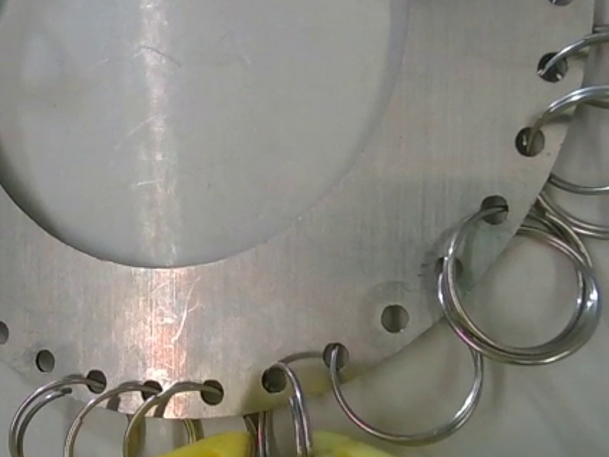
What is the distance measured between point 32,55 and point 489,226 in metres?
0.092

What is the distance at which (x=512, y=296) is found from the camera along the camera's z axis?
0.301 ft

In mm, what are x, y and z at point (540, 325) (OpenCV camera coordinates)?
(37, 15, 91)

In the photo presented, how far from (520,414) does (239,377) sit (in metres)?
0.046

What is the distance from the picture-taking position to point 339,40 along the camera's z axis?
98 mm

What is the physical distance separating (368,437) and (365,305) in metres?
0.023

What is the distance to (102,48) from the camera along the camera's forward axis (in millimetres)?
107

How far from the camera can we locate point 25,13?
0.110 m

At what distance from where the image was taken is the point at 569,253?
0.090 metres

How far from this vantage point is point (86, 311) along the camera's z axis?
0.337 feet

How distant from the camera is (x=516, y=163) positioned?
0.302 ft

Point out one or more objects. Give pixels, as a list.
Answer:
- keyring (154, 403)

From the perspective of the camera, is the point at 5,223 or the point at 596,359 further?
the point at 5,223

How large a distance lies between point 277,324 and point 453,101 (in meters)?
0.046

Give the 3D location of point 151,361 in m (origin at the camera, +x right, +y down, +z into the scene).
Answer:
(-0.027, 0.024, 0.098)

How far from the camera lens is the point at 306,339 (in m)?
0.093
